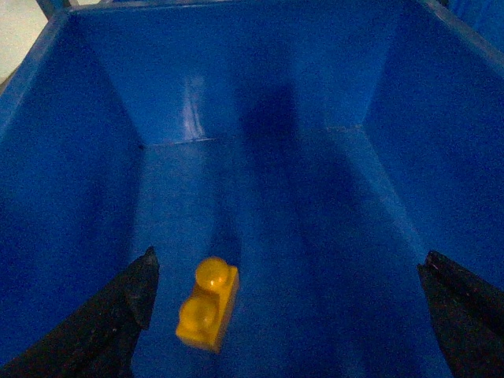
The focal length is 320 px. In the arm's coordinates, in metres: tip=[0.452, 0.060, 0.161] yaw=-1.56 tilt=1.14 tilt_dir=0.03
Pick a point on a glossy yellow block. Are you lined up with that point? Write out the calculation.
Glossy yellow block: pixel (205, 313)
Spot straight below the gripper: (283, 359)
Offset right in the image ≈ -0.057 m
Offset up in the image ≈ 0.026 m
Image right, in the arm's axes = (cos(yaw), sin(yaw)) = (cos(-1.56), sin(-1.56)) = (0.011, -1.000)
Image up, in the arm's axes = (-sin(yaw), cos(yaw)) = (1.000, 0.011)
Move = offset right · image right + offset up · image up = -0.057 · (0.011, -1.000) + 0.026 · (1.000, 0.011) = (0.025, 0.057) m
New position = tip + move = (0.452, 0.060) + (0.025, 0.057) = (0.477, 0.117) m
Distance to move = √(0.025² + 0.057²) = 0.062 m
Lined up (within 0.02 m)? 0.062 ≥ 0.02, so no
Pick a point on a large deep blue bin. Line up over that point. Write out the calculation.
Large deep blue bin: pixel (313, 143)
Spot straight below the gripper: (283, 359)
Offset right in the image ≈ 0.055 m
Offset up in the image ≈ 0.260 m
Image right, in the arm's axes = (cos(yaw), sin(yaw)) = (cos(-1.56), sin(-1.56)) = (0.011, -1.000)
Image up, in the arm's axes = (-sin(yaw), cos(yaw)) = (1.000, 0.011)
Move = offset right · image right + offset up · image up = 0.055 · (0.011, -1.000) + 0.260 · (1.000, 0.011) = (0.261, -0.052) m
New position = tip + move = (0.452, 0.060) + (0.261, -0.052) = (0.713, 0.008) m
Distance to move = √(0.261² + (-0.052)²) = 0.266 m
Lined up already (within 0.02 m)? 0.266 ≥ 0.02, so no
